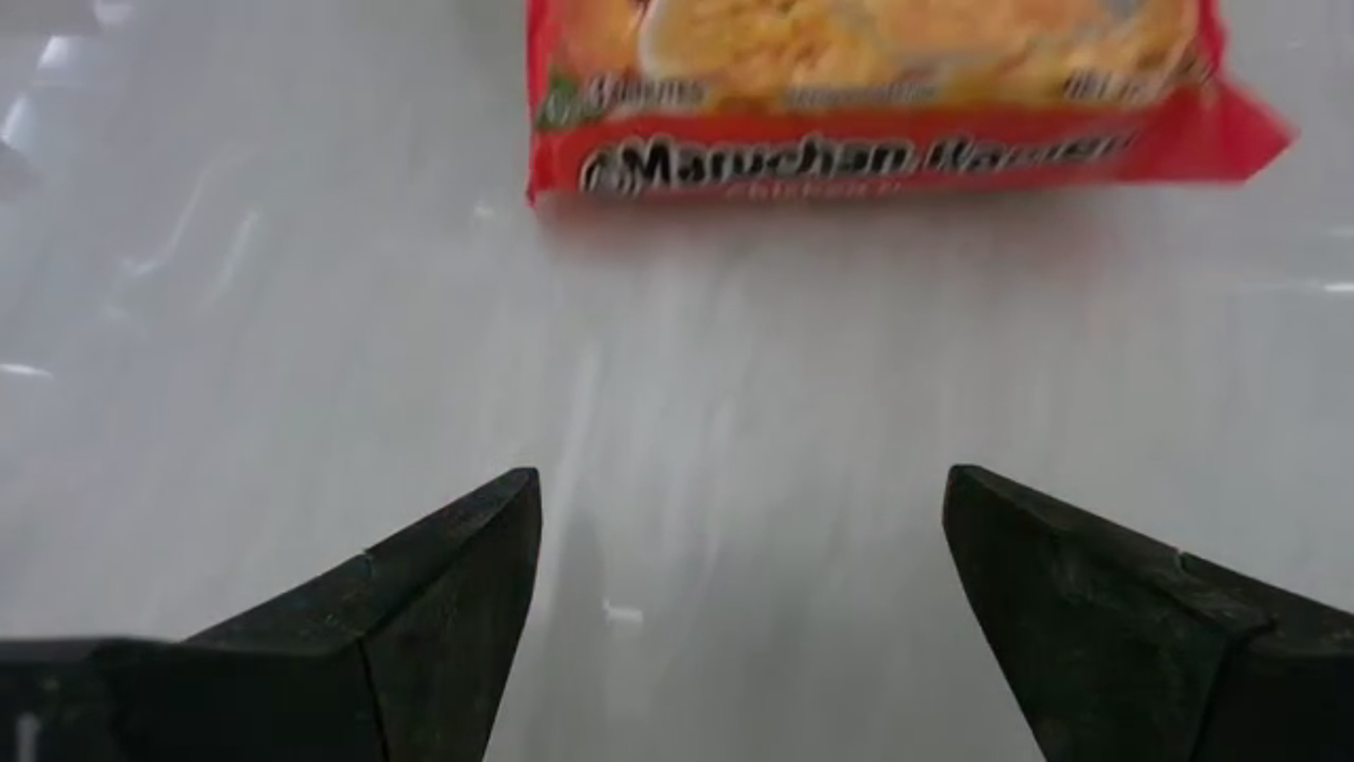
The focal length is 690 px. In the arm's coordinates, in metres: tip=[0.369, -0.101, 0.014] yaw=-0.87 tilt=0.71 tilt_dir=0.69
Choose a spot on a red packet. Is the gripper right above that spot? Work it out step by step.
Red packet: at (889, 96)
Where the gripper would land: (737, 524)
Offset right in the image ≈ 0.026 m
Offset up in the image ≈ 0.067 m
Image right, in the arm's axes = (cos(yaw), sin(yaw)) = (cos(-0.87), sin(-0.87)) = (0.645, -0.764)
Image up, in the arm's axes = (-sin(yaw), cos(yaw)) = (0.764, 0.645)
Move = offset right × image right + offset up × image up = 0.026 × (0.645, -0.764) + 0.067 × (0.764, 0.645) = (0.068, 0.023) m
New position = tip + move = (0.369, -0.101) + (0.068, 0.023) = (0.437, -0.078) m
Distance to move = √(0.068² + 0.023²) = 0.072 m
Lined up (within 0.02 m)? 0.072 ≥ 0.02, so no
